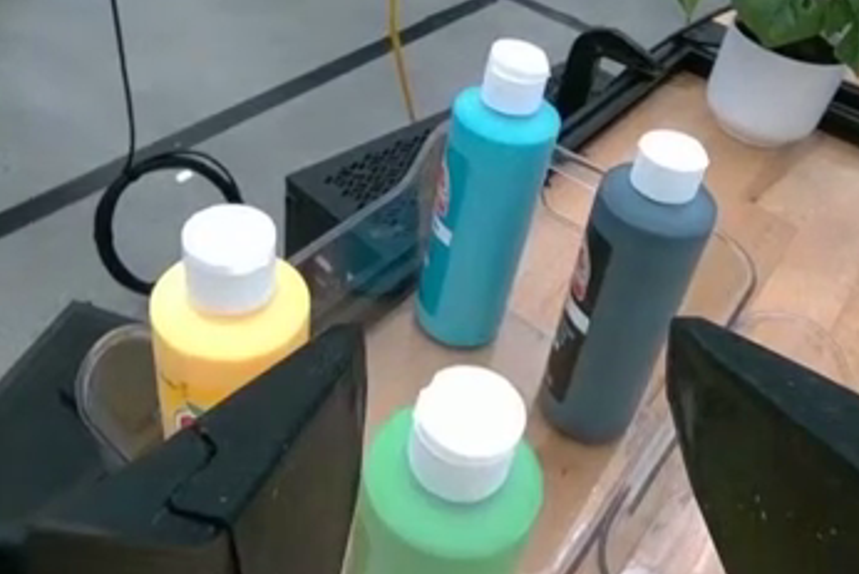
- If a person described the green bottle at pixel x=455, y=483 as being to the left of the yellow bottle at pixel x=227, y=304 here, did they get it right?
- No.
- If someone behind the camera can't find the white cap at pixel x=470, y=416, should I say check to the right or left of the yellow bottle at pixel x=227, y=304?
- Right.
- If the picture were mirrored top-to-bottom, would the green bottle at pixel x=455, y=483 then sit nearer the bottom edge than the yellow bottle at pixel x=227, y=304?
- No.
